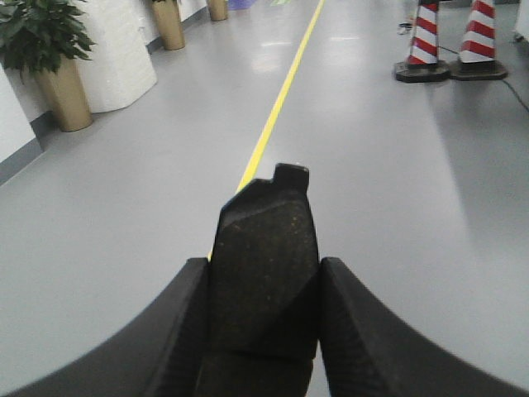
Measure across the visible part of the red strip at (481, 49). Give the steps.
True size ~ 21.8 cm
Opposite edges: (463, 44), (494, 53)
Size in pixels = sqrt((494 - 463)**2 + (53 - 44)**2) = 32 px
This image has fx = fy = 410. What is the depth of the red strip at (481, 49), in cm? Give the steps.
Depth = focal length * true size / size in pixels = 410 * 21.8 / 32 = 279.3 cm
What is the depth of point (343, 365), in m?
0.093
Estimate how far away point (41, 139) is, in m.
2.947
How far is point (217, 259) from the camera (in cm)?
11.8
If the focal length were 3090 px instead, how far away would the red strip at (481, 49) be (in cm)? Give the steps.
Depth = focal length * true size / size in pixels = 3090 * 21.8 / 32 = 2105.1 cm
